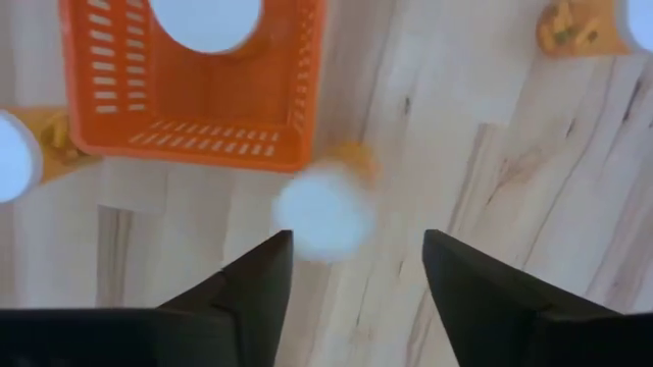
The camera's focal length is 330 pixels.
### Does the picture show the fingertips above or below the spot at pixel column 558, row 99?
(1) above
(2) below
(2) below

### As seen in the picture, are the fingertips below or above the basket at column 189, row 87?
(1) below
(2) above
(1) below

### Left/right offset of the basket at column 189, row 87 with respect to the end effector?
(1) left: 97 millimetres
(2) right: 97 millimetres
(1) left: 97 millimetres

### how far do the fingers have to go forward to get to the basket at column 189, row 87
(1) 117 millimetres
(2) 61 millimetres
(1) 117 millimetres

